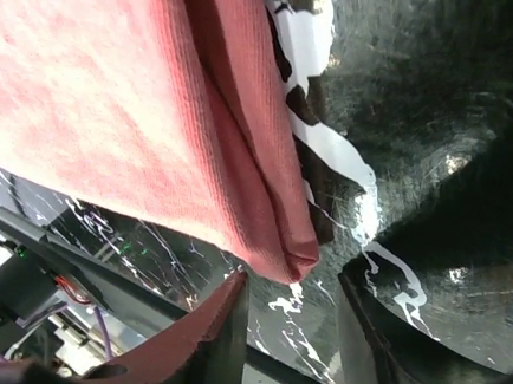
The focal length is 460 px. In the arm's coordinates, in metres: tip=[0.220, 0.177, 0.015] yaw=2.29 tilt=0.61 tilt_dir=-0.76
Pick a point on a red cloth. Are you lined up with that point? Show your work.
Red cloth: pixel (101, 63)
Where the gripper would land if lowered straight down: (291, 281)
Offset right in the picture ≈ -0.054 m
Offset up in the picture ≈ 0.062 m
Picture right, in the arm's axes = (cos(yaw), sin(yaw)) = (cos(2.29), sin(2.29)) = (-0.659, 0.752)
Picture up, in the arm's axes = (-sin(yaw), cos(yaw)) = (-0.752, -0.659)
Move = offset right × picture right + offset up × picture up = -0.054 × (-0.659, 0.752) + 0.062 × (-0.752, -0.659) = (-0.011, -0.081) m
New position = tip + move = (0.220, 0.177) + (-0.011, -0.081) = (0.209, 0.096) m
Length of the move = √((-0.011)² + (-0.081)²) = 0.082 m
Lined up (within 0.02 m)? 0.082 ≥ 0.02, so no
